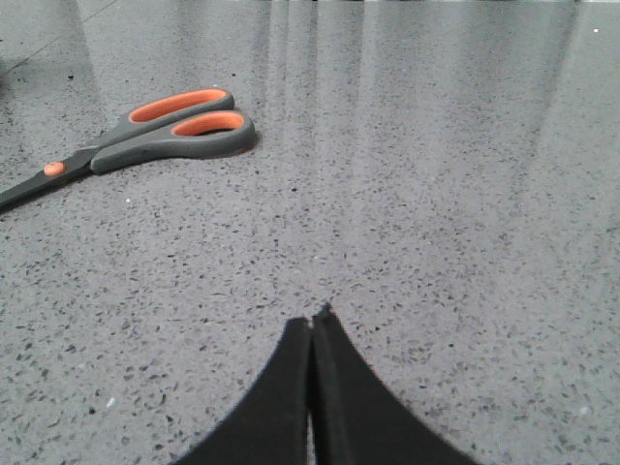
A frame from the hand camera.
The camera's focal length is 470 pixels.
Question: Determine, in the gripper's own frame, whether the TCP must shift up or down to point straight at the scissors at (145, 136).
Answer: up

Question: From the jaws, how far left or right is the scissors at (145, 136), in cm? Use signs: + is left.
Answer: 9.4

